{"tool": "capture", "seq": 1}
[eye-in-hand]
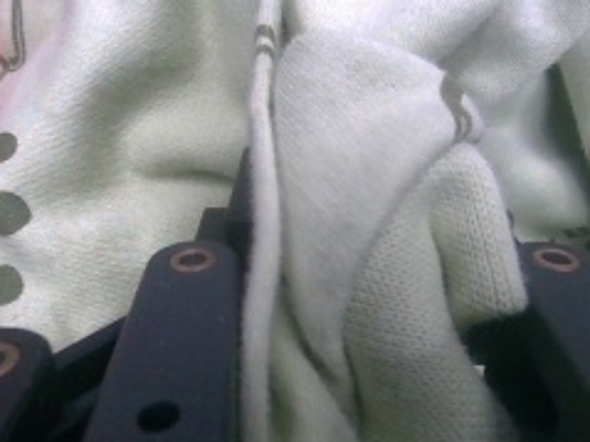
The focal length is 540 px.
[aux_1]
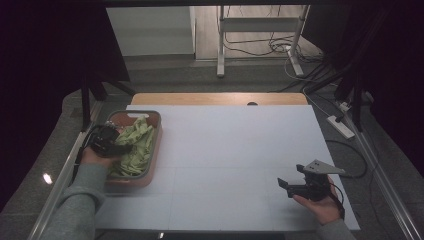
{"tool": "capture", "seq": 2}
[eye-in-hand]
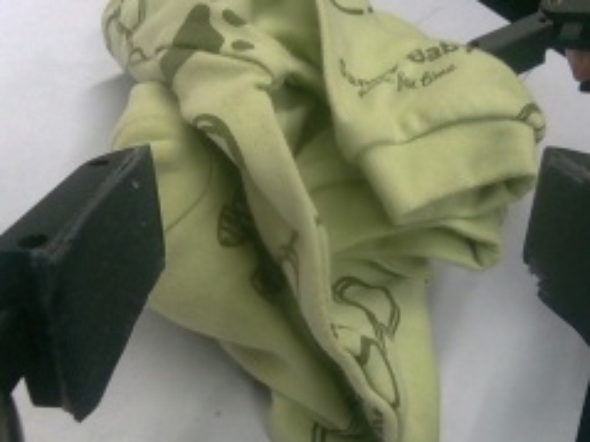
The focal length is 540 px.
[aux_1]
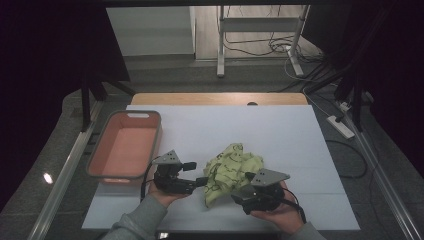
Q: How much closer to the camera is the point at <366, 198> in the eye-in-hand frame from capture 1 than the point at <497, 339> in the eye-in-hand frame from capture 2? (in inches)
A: 6.7 in
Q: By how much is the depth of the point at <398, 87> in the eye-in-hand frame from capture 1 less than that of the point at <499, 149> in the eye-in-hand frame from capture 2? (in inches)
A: 3.0 in
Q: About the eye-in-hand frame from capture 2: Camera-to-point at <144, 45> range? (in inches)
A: 7.1 in
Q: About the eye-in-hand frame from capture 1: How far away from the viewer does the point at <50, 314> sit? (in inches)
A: 4.2 in
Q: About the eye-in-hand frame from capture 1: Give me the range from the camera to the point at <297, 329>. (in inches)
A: 3.2 in
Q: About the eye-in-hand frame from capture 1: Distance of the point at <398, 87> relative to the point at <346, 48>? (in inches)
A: 0.4 in
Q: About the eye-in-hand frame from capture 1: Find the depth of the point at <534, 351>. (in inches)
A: 2.7 in
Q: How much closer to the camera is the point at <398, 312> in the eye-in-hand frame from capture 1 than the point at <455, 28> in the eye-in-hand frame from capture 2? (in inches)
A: 14.2 in
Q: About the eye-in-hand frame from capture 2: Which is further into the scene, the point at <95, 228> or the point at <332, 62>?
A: The point at <332, 62>
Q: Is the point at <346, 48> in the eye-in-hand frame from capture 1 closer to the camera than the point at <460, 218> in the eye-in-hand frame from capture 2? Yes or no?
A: Yes
